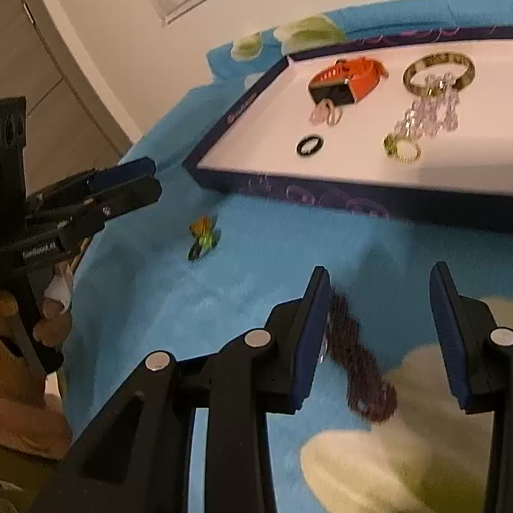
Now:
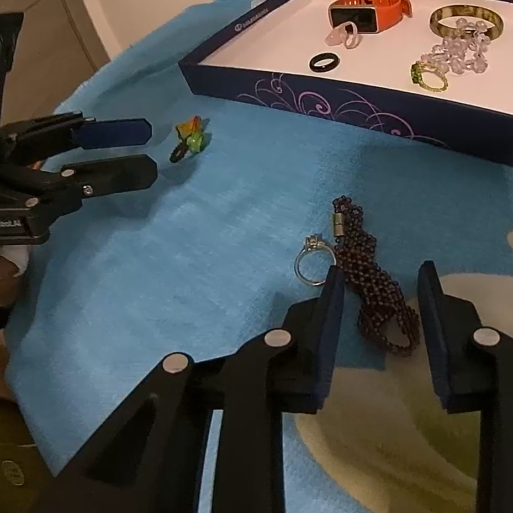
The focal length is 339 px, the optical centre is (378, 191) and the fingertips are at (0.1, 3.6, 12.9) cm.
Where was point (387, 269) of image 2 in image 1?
[368, 348]
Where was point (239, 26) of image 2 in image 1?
[232, 116]
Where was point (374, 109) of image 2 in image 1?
[351, 196]
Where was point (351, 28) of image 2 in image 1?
[329, 106]
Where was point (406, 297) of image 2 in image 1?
[385, 372]
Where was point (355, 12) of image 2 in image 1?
[331, 87]
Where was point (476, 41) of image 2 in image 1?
[445, 97]
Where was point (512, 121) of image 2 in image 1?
[472, 195]
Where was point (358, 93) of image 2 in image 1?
[335, 186]
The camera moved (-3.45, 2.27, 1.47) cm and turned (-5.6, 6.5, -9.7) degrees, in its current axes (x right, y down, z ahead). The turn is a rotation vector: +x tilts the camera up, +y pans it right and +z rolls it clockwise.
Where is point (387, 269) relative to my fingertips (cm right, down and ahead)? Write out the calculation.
Match in image 1: (368, 348)
Lens distortion: noticeable, but triangulation still works here
Without the rotation = (368, 348) rotated by (5.6, -6.5, 9.7) degrees = (307, 304)
Shift in x = 307 − 387 = -80 px
Pixels from centre = 307 − 378 = -71 px
Depth = (focal length × move right − pixels from centre × move ahead) / shift = (339 × (-3.45) − (-71) × 1.47) / (-80) = (-1169.55 − (-104.37)) / (-80) = -1065.18 / (-80) = 13.3 cm
Right of the camera = (x − centre x) × depth / focal length = (387 − 378) × 13.3 / 339 = 0.4 cm
Down from the camera = (y − centre y) × depth / focal length = (269 − 191) × 13.3 / 339 = 3.1 cm
Offset = (right, down, depth) − fingertips = (0.4, 3.1, 13.3) − (0.1, 3.6, 12.9) = (0.3, -0.5, 0.4) cm
If I closed now, would that point be between the fingertips? maybe
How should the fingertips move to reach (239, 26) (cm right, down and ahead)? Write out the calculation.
Match in image 1: (232, 116)
Lens distortion: too large to triangulate
Depth by eye ≈ 26.6 cm
Right of the camera ≈ -12.7 cm
Down from the camera ≈ -15.2 cm
Offset = (right, down, depth) − fingertips = (-12.7, -15.2, 26.6) − (0.1, 3.6, 12.9) = (-12.8, -18.8, 13.7) cm
If I closed now, would that point be between the fingertips? no
